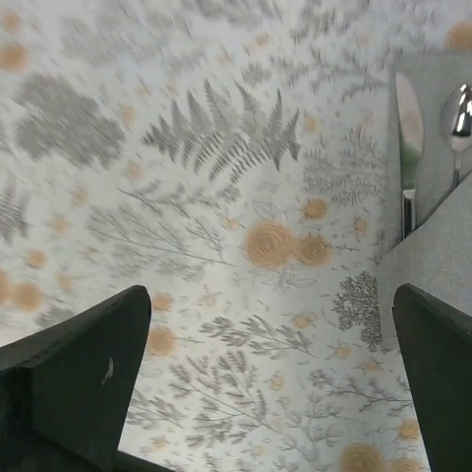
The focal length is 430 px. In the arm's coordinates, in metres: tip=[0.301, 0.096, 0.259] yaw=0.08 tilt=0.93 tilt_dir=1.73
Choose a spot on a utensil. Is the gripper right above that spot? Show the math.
Utensil: at (409, 118)
Going straight down, the gripper lands at: (304, 275)
Gap right in the picture ~ 0.099 m
Gap up in the picture ~ 0.147 m
Picture right, in the arm's axes = (cos(yaw), sin(yaw)) = (cos(0.08), sin(0.08)) = (0.997, 0.080)
Picture up, in the arm's axes = (-sin(yaw), cos(yaw)) = (-0.080, 0.997)
Move = gap right * picture right + gap up * picture up = 0.099 * (0.997, 0.080) + 0.147 * (-0.080, 0.997) = (0.087, 0.154) m
Target = tip + move = (0.301, 0.096) + (0.087, 0.154) = (0.388, 0.250) m
Length of the move = sqrt(0.087**2 + 0.154**2) = 0.177 m
Lined up (within 0.02 m)? 0.177 >= 0.02, so no
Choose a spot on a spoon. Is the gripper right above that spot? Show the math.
Spoon: at (461, 120)
Going straight down, the gripper lands at: (304, 275)
Gap right in the picture ~ 0.144 m
Gap up in the picture ~ 0.140 m
Picture right, in the arm's axes = (cos(yaw), sin(yaw)) = (cos(0.08), sin(0.08)) = (0.997, 0.080)
Picture up, in the arm's axes = (-sin(yaw), cos(yaw)) = (-0.080, 0.997)
Move = gap right * picture right + gap up * picture up = 0.144 * (0.997, 0.080) + 0.140 * (-0.080, 0.997) = (0.132, 0.151) m
Target = tip + move = (0.301, 0.096) + (0.132, 0.151) = (0.433, 0.247) m
Length of the move = sqrt(0.132**2 + 0.151**2) = 0.201 m
Lined up (within 0.02 m)? 0.201 >= 0.02, so no
